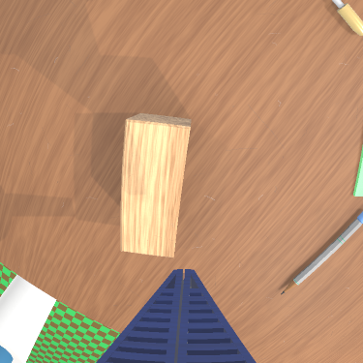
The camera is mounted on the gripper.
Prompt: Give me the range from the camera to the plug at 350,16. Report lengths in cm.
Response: Its depth is about 13.9 cm.

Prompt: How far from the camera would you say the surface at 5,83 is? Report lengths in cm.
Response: That's 17.6 cm.

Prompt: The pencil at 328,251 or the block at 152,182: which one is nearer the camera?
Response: The block, by the look of it.

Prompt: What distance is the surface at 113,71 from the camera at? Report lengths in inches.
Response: The depth is 6.8 in.

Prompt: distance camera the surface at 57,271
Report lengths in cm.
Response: Depth: 23.3 cm.

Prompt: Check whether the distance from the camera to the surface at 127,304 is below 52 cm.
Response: Yes.

